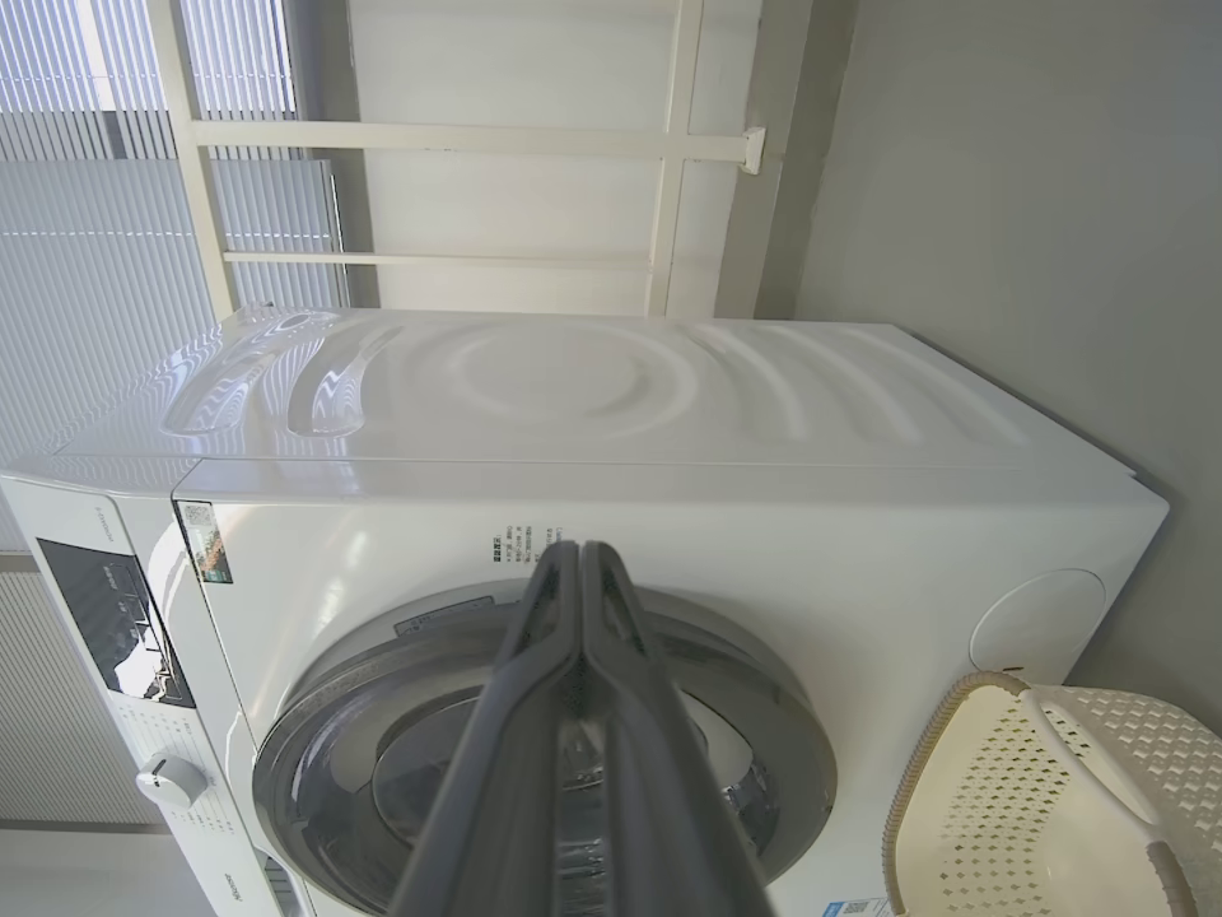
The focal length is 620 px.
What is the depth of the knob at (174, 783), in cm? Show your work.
Actual span ≈ 4.3 cm
Edge pixels: (150, 759), (193, 802)
Apparent span = √((193 - 150)² + (802 - 759)²) = 61 px
Distance = focal length · actual span / apparent span = 620 · 4.3 / 61 = 43.7 cm
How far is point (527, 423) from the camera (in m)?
0.431
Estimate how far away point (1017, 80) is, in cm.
57.6
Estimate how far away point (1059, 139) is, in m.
0.528
